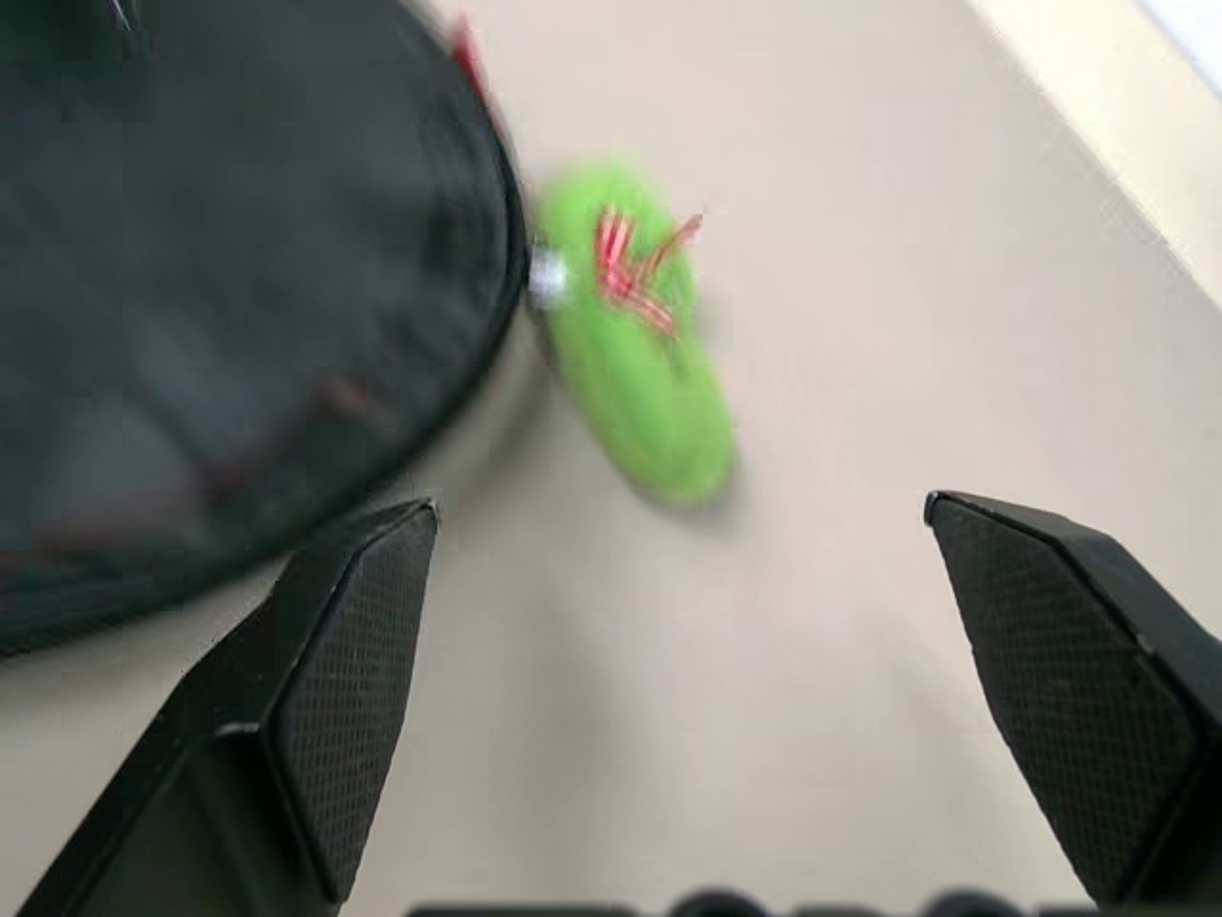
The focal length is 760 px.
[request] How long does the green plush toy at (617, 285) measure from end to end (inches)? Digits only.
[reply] 3.6
